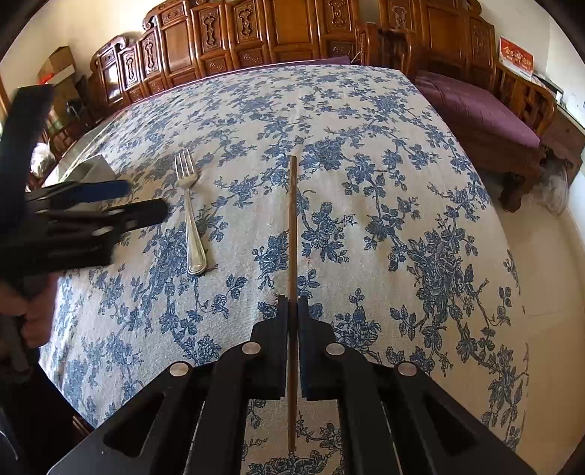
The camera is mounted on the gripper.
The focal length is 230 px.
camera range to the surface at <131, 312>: 7 in
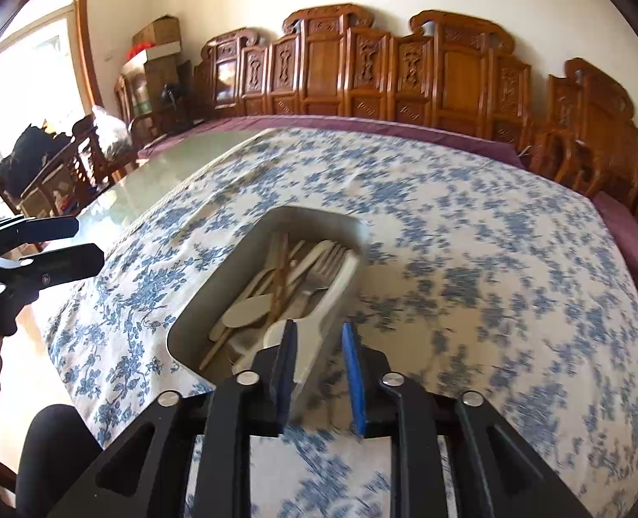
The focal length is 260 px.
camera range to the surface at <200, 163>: 23 in
